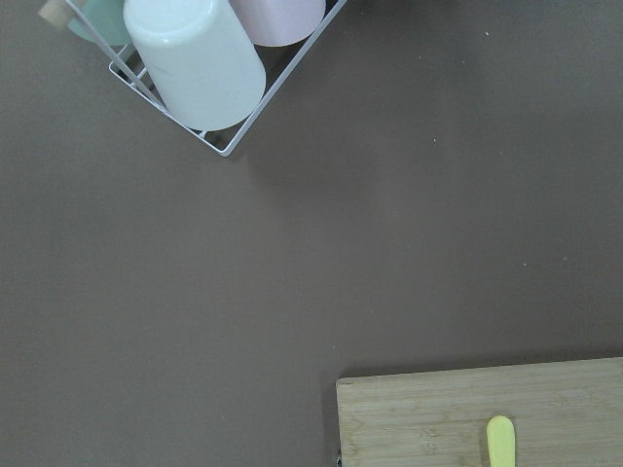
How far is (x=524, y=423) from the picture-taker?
368 mm

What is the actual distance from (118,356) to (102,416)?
0.053 meters

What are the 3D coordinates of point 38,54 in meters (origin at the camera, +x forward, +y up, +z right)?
(0.420, 0.169, -0.255)

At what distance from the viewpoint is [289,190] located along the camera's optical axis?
40.5cm

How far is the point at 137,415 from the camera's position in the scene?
0.391m

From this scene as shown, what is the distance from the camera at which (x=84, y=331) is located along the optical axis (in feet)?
1.306

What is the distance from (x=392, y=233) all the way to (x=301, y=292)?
3.76 inches

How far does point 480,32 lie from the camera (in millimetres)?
413

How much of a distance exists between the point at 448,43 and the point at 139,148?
0.297m

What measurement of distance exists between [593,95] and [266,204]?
310 mm

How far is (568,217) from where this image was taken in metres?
0.398

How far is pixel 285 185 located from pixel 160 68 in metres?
0.161

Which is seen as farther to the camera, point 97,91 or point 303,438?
point 97,91

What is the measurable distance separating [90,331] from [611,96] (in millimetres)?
510

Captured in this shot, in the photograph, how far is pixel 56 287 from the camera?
1.318 feet

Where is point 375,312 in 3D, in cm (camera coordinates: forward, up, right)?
(39.4, -6.7, 5.5)

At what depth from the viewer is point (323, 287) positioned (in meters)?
0.397

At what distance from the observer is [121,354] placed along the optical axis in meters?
0.396

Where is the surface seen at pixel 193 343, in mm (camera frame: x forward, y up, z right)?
(395, -94, -104)
